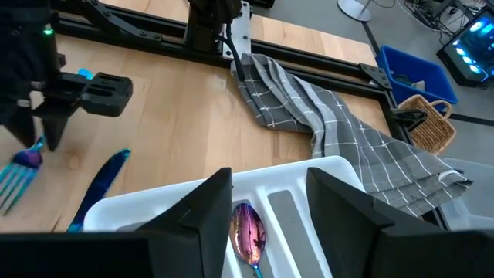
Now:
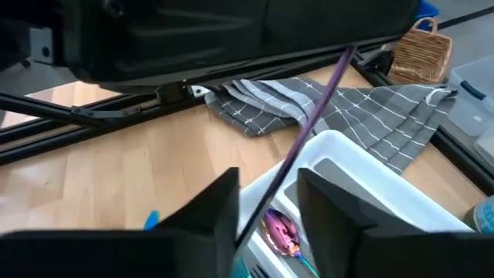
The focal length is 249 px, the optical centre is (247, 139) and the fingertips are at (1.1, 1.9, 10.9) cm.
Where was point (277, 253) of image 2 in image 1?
[238, 257]
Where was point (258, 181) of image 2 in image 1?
[251, 173]
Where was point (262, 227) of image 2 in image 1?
[234, 223]
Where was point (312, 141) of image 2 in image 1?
[321, 160]
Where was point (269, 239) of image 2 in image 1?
[236, 238]
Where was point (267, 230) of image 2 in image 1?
[237, 228]
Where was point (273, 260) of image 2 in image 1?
[233, 265]
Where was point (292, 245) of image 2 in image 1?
[255, 253]
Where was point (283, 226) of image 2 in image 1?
[255, 230]
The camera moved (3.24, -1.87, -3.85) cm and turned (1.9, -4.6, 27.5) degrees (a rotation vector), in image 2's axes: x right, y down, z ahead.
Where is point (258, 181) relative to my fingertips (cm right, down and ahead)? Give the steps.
In image 1: (251, 173)
Lens distortion: small
Corrected for the turn = (251, 173) rotated by (-1.9, 4.6, -27.5) degrees = (288, 171)
Disparity in x = 288 − 258 = 30 px
Pixels from centre = 288 − 247 = 41 px
Depth = (focal length × move right − pixels from centre × move ahead) / disparity = (249 × 3.24 − 41 × (-3.85)) / 30 = (806.76 − (-157.85)) / 30 = 964.61 / 30 = 32.2 cm
Right of the camera = (x − centre x) × depth / focal length = (258 − 247) × 32.2 / 249 = 1.4 cm
Down from the camera = (y − centre y) × depth / focal length = (181 − 139) × 32.2 / 249 = 5.4 cm
From the fingertips = (right, down, depth) − fingertips = (1.4, 5.4, 32.2) − (1.1, 1.9, 10.9) = (0.3, 3.5, 21.3) cm
Between the fingers? no
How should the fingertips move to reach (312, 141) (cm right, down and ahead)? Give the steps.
In image 1: (321, 160)
Lens distortion: small
Corrected for the turn = (321, 160) rotated by (-1.9, 4.6, -27.5) degrees = (346, 126)
Disparity in x = 346 − 312 = 34 px
Pixels from centre = 346 − 247 = 99 px
Depth = (focal length × move right − pixels from centre × move ahead) / disparity = (249 × 3.24 − 99 × (-3.85)) / 34 = (806.76 − (-381.15)) / 34 = 1187.91 / 34 = 34.9 cm
Right of the camera ≈ 9.3 cm
Down from the camera ≈ 0.3 cm
From the fingertips = (right, down, depth) − fingertips = (9.3, 0.3, 34.9) − (1.1, 1.9, 10.9) = (8.2, -1.6, 24.0) cm
Between the fingers? no
